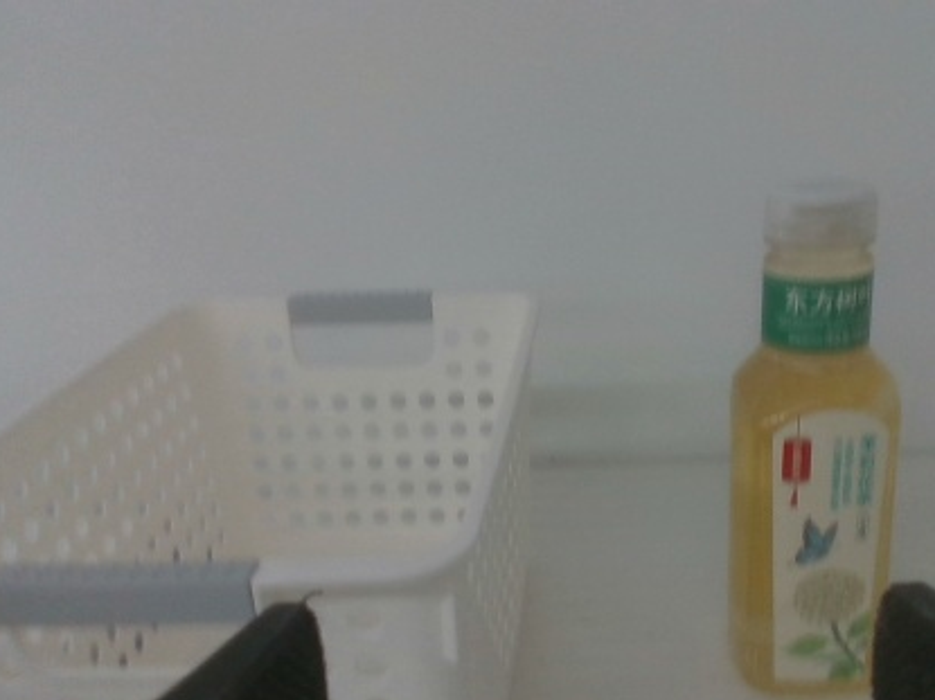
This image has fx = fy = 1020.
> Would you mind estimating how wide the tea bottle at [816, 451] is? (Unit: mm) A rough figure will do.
61 mm
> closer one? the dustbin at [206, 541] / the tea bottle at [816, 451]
the tea bottle
